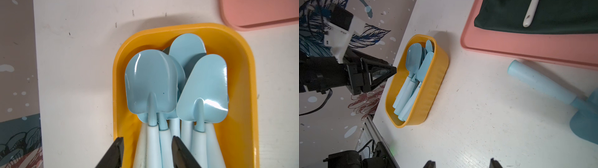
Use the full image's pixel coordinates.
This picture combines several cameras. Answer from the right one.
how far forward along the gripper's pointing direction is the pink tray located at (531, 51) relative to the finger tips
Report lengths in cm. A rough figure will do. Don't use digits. Eighteen centimetres.
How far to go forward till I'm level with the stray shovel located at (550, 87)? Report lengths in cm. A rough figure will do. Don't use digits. Eleven centimetres.
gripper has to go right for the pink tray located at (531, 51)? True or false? True.
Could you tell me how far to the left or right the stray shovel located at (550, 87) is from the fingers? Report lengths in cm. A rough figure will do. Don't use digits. Right by thirteen centimetres.
